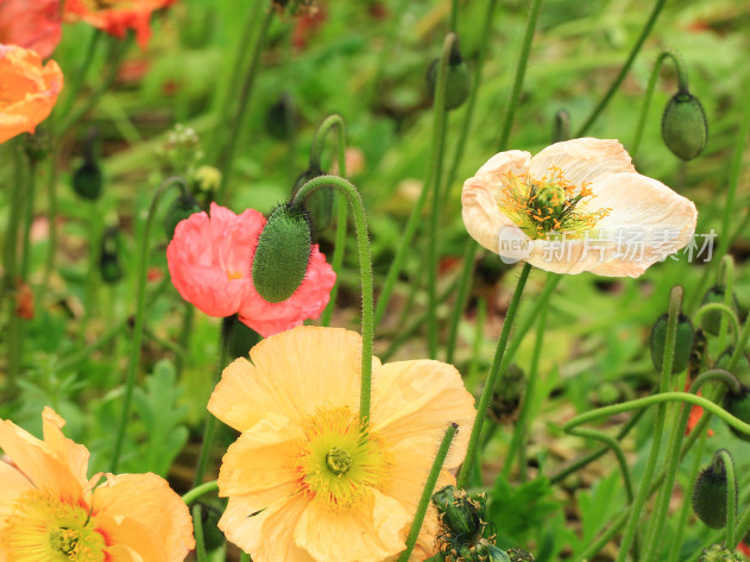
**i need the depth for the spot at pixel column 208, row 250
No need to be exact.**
It's 46 centimeters away.

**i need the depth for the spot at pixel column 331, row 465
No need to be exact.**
It's 41 centimeters away.

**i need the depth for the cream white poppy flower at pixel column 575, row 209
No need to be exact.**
It's 43 centimeters away.

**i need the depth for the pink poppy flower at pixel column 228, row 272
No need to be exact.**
It's 47 centimeters away.

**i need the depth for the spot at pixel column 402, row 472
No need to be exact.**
It's 42 centimeters away.

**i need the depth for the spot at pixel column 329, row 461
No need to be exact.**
It's 41 centimeters away.

